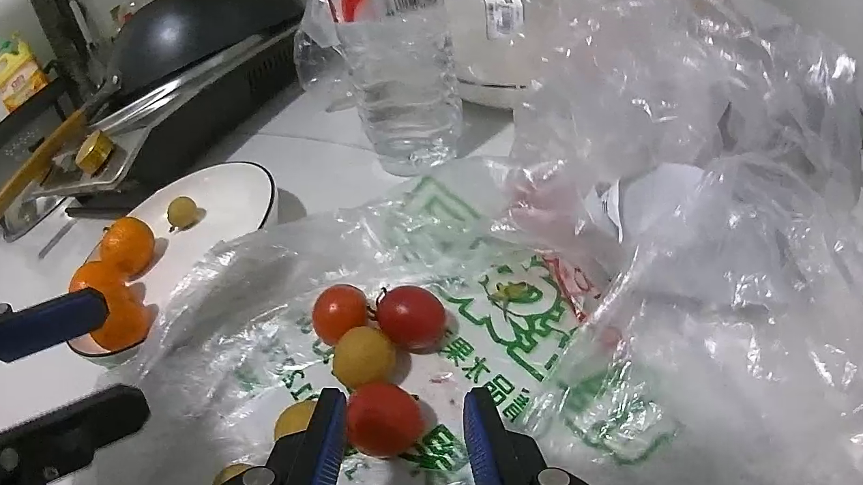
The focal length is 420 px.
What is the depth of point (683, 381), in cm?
13.1
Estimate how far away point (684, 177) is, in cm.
12.9
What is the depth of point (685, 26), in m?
0.101
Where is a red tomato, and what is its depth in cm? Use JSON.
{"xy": [385, 419], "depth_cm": 13.7}
